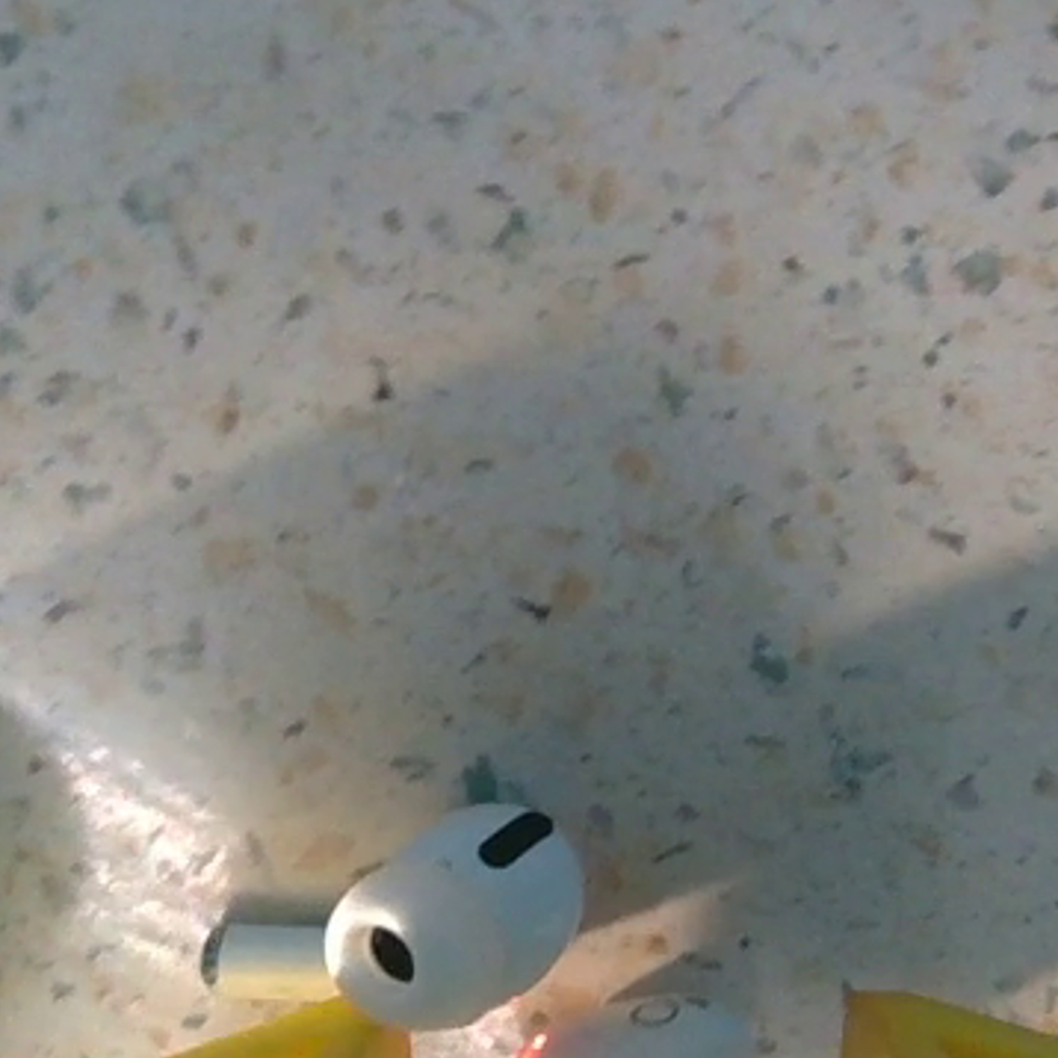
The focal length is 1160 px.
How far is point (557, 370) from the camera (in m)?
0.091
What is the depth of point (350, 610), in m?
0.095
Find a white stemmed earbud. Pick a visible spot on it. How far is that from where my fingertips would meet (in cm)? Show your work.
Where the fingertips would meet: pixel (627, 1053), depth ≈ 9.3 cm
White stemmed earbud: pixel (465, 920), depth ≈ 8.3 cm
Ahead = object depth − fingertip depth = 8.3 − 9.3 = -1.0 cm
Right of the fingertips ≈ -1.2 cm
Down from the fingertips ≈ -1.3 cm
Distance = √(ahead² + right² + down²) = √((-1.0)² + (-1.2)² + (-1.3)²) = 2.0 cm
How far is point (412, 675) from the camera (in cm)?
9.6
